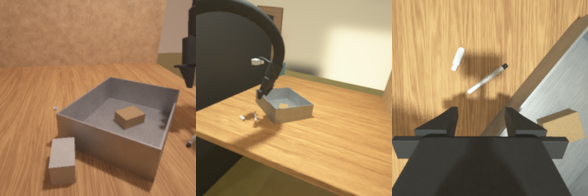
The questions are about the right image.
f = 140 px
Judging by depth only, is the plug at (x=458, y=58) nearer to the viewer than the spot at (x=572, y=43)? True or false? False.
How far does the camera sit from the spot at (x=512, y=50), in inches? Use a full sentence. The distance from the camera to the spot at (x=512, y=50) is 11 inches.
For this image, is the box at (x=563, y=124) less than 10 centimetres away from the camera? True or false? False.
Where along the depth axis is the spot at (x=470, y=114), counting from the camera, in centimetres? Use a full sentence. The distance between the lens and the spot at (x=470, y=114) is 28 centimetres.
